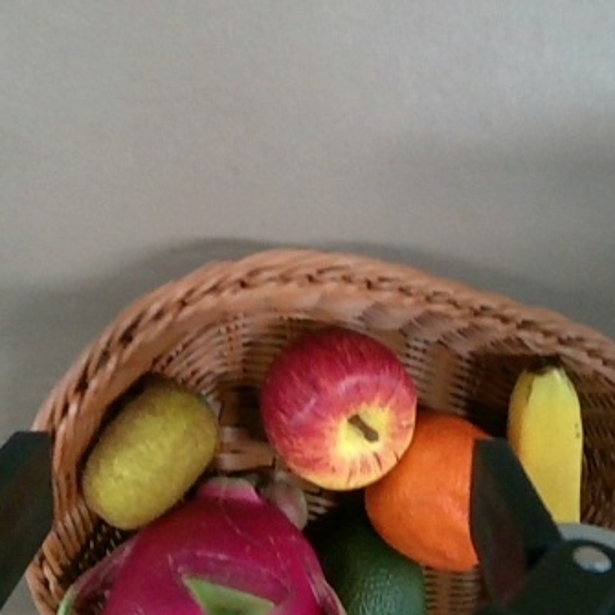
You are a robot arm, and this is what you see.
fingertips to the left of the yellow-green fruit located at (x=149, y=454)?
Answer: No
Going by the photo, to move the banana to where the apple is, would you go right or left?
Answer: left
